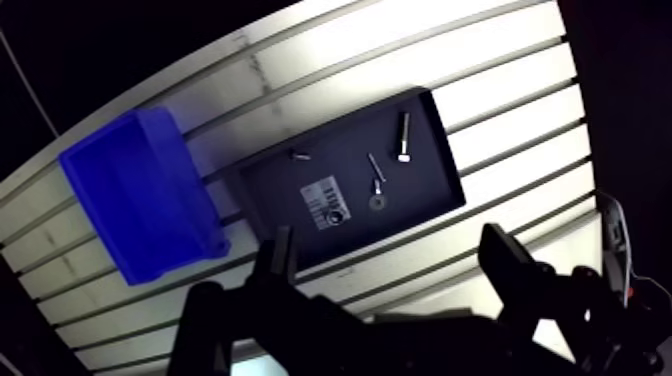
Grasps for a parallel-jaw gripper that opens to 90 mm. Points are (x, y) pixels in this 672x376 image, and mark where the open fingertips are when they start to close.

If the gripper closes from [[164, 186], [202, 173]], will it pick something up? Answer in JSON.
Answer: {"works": true}

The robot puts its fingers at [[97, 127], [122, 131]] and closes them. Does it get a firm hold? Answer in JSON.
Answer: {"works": false, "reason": "too_narrow"}

